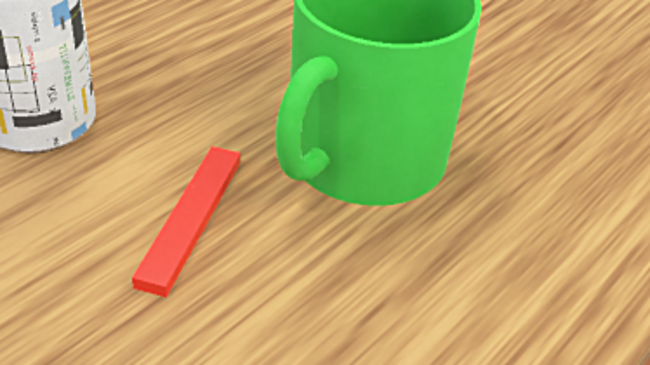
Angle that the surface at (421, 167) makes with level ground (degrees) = 89
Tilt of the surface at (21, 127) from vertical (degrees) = 0
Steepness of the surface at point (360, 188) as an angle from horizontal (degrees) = 89
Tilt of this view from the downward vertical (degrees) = 48
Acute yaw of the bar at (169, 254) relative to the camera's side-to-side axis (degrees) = 75
